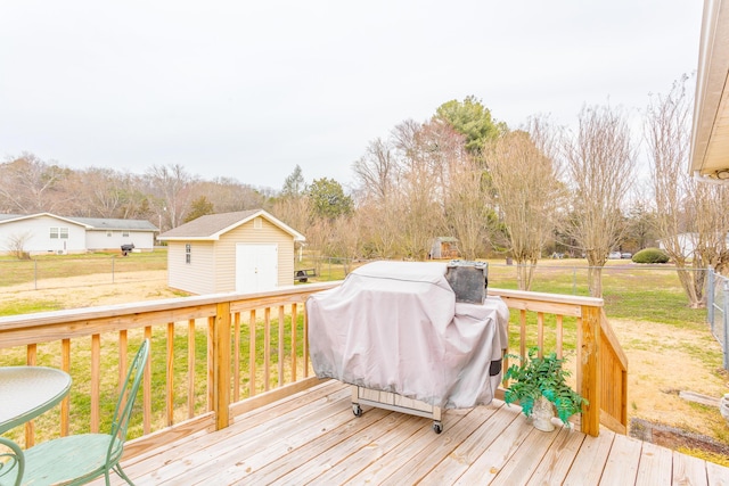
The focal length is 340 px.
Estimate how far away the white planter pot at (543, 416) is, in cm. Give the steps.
Opposite edges: (542, 396), (544, 432)
Actual size: about 24.1 cm
Apparent size = sqrt((544 - 542)^2 + (432 - 396)^2) = 36 px
Distance from the camera = focal length * actual size / apparent size = 340 * 24.1 / 36 = 227.6 cm
